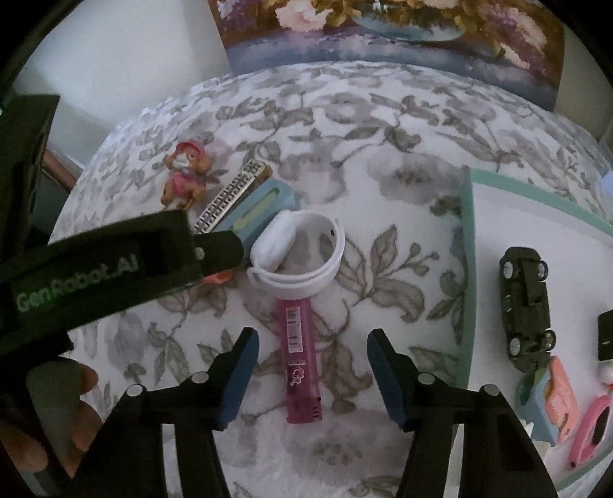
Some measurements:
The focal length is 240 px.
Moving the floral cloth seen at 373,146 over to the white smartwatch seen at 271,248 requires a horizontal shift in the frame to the left.
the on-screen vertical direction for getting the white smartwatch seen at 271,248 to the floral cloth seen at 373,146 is up
